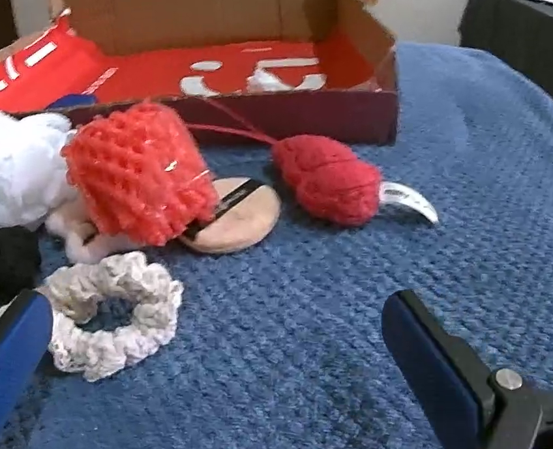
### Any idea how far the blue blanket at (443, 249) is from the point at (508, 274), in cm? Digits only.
3.5

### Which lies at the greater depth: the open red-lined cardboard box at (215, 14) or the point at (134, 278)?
open red-lined cardboard box at (215, 14)

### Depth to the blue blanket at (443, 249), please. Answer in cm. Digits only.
18.2

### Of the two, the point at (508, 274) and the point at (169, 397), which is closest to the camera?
point at (169, 397)

